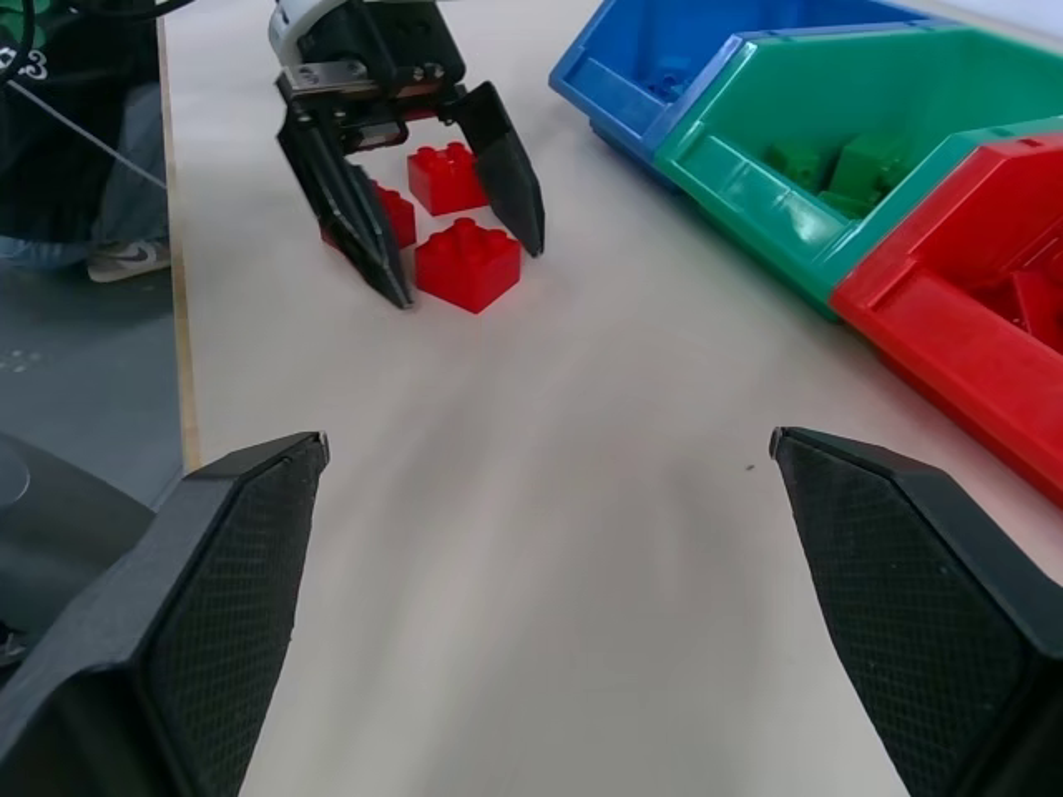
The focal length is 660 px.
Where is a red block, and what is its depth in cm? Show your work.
Position in the image: (467, 264)
Endpoints: (422, 244), (516, 283)
Span in the image = sqrt((516 - 422)^2 + (283 - 244)^2) = 102 px
Actual span ≈ 4.0 cm
Distance from the camera = focal length * actual span / span in the image = 660 * 4.0 / 102 = 25.9 cm
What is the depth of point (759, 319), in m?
0.252
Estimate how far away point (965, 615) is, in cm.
6.2
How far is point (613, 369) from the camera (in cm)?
23.3
